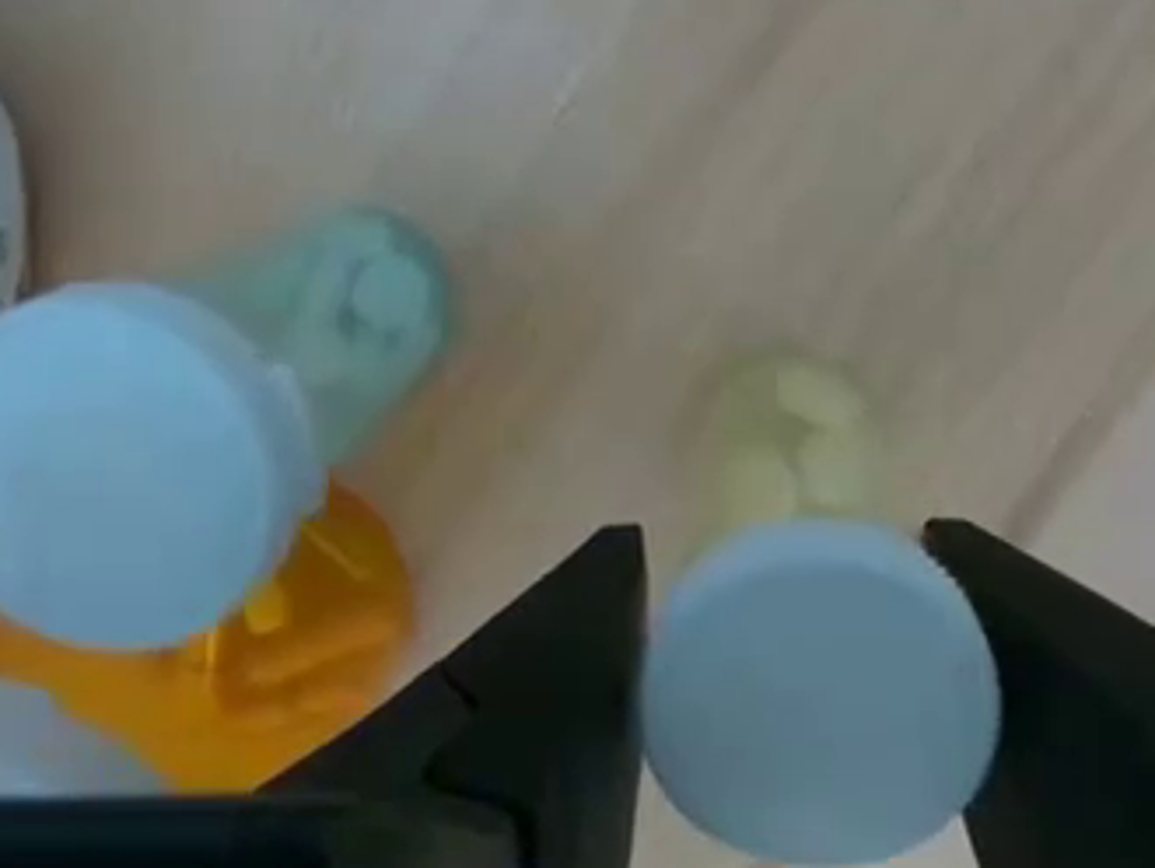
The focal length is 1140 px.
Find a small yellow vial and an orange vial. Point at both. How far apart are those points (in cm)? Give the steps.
Small yellow vial: at (768, 439), depth: about 13.6 cm
Orange vial: at (264, 656), depth: about 14.0 cm
Offset across the image: about 6.8 cm
Depth offset = 14.0 - 13.6 = 0.4 cm
Total distance = sqrt(offset across the image^2 + depth offset^2) = sqrt(6.8^2 + 0.4^2) = 6.8 cm
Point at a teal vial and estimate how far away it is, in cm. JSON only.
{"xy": [358, 295], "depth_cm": 12.3}
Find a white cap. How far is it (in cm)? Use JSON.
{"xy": [824, 691], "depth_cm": 8.4}
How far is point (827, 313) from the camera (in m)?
0.134
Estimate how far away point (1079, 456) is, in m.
0.186
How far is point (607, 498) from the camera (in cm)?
14.2
